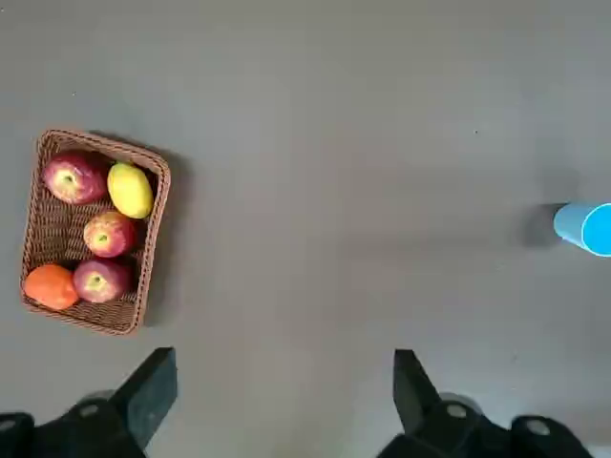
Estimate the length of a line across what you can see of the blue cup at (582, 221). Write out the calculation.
True size: about 6.3 cm
Edges: (582, 204), (582, 247)
Size in the image = 247 - 204 = 43 px
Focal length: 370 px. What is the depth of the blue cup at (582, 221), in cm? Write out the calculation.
Distance from the camera = focal length * true size / size in the image = 370 * 6.3 / 43 = 54.2 cm
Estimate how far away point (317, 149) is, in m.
0.58
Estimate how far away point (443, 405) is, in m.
0.10
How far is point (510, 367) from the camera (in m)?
0.65
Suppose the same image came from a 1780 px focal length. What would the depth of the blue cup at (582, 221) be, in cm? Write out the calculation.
Distance from the camera = focal length * true size / size in the image = 1780 * 6.3 / 43 = 260.8 cm
